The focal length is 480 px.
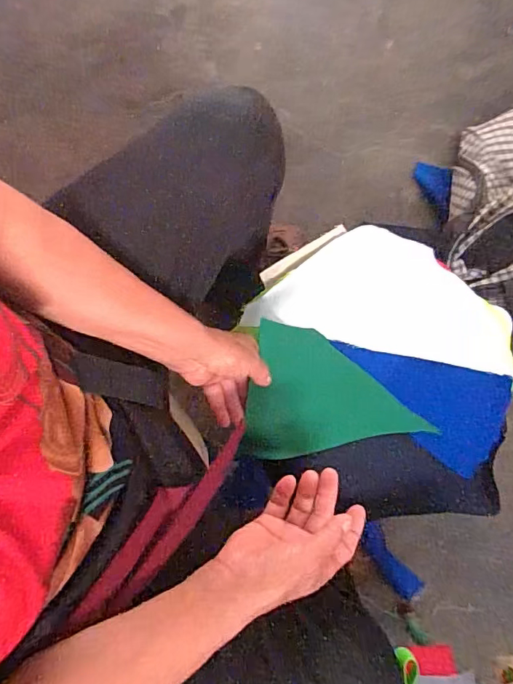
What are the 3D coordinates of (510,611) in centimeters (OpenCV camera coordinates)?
(43.4, 46.3, 84.8)

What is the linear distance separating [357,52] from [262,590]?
1.048m

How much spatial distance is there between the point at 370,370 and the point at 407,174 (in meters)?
0.558

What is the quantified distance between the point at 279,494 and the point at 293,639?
13.3 centimetres

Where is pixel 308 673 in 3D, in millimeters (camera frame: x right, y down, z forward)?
(44, 286, 421)

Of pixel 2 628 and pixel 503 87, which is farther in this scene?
pixel 503 87

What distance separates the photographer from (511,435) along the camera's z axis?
909mm

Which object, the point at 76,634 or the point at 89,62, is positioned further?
the point at 89,62

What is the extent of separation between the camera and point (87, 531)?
1.198 ft

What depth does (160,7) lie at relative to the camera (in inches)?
39.85

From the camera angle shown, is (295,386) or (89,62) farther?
(89,62)

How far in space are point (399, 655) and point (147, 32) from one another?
115.3 cm

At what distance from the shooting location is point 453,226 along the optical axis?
844mm

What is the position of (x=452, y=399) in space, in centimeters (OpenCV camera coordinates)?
(22.5, 6.7, 56.5)

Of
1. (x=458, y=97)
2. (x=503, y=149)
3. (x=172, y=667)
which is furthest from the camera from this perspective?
(x=458, y=97)

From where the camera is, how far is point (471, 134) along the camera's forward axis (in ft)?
3.079

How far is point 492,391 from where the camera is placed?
1.872ft

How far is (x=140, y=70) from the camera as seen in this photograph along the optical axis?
1.002 meters

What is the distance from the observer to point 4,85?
970 mm

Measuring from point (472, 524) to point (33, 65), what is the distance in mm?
1237

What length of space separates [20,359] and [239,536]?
22.8cm

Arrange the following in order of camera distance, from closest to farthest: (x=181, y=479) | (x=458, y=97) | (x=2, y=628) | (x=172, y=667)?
1. (x=2, y=628)
2. (x=172, y=667)
3. (x=181, y=479)
4. (x=458, y=97)

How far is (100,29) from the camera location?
100.4 cm
